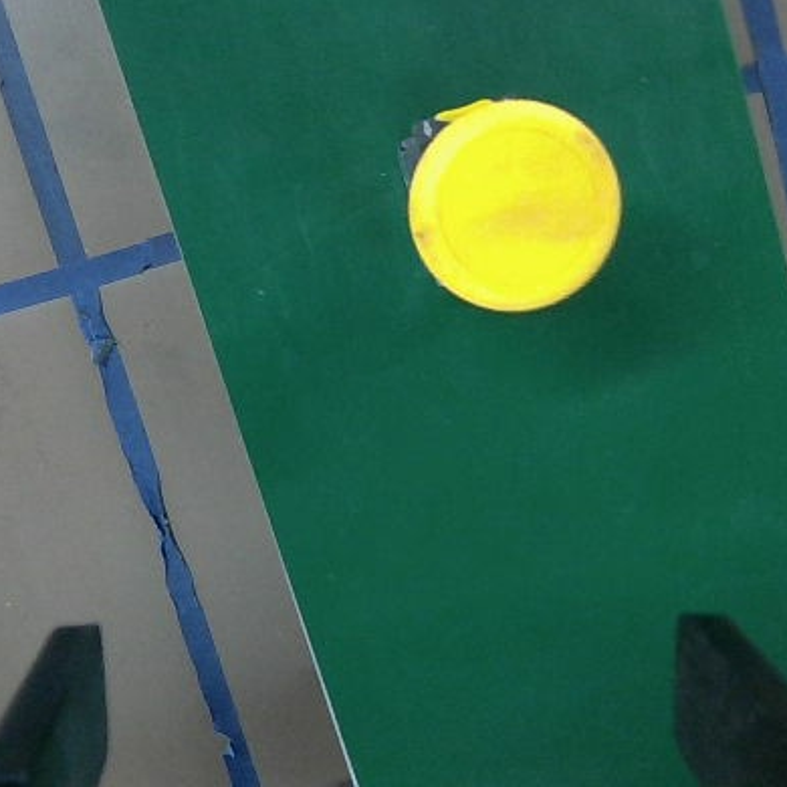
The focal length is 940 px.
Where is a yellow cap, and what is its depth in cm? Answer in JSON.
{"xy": [515, 190], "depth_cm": 17.8}
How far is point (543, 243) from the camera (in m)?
0.180
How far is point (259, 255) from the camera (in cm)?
24.5
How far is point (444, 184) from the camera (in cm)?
17.8
